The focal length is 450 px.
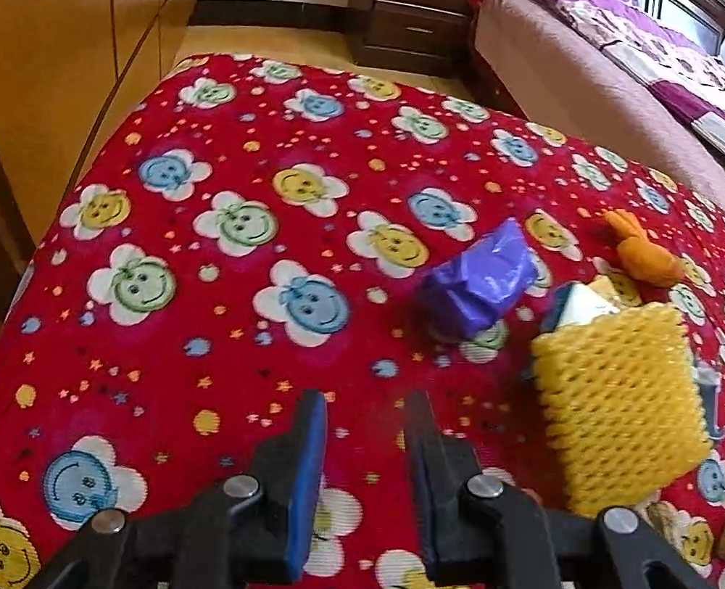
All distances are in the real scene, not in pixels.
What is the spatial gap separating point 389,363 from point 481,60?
1.555 metres

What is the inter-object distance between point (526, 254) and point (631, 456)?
0.108 m

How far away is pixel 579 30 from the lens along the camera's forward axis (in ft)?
3.645

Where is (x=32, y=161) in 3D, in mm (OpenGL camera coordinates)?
(-331, 131, -342)

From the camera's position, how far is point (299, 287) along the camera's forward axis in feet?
0.620

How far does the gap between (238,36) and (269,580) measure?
73.04 inches

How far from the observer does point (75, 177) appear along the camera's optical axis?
18.57 inches

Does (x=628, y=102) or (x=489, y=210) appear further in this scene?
(x=628, y=102)

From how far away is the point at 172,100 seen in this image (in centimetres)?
25.2

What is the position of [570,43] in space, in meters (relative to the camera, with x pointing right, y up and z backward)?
(0.590, 0.713, -1.024)

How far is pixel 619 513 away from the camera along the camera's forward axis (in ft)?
0.214

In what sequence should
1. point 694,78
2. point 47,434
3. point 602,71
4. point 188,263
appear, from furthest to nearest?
point 694,78 > point 602,71 > point 188,263 > point 47,434

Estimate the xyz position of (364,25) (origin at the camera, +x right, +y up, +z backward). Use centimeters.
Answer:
(0.3, 98.2, -141.6)

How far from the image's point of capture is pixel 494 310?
0.596 ft

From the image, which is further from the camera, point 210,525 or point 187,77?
point 187,77

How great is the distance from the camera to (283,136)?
0.251 meters

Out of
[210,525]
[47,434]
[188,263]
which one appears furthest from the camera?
[188,263]

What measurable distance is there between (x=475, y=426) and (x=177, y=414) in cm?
11.3

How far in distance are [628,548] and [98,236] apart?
0.217 m

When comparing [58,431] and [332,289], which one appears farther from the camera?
[332,289]

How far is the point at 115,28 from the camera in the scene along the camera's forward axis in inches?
20.97

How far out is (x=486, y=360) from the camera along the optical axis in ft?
0.613

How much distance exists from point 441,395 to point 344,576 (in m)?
0.080
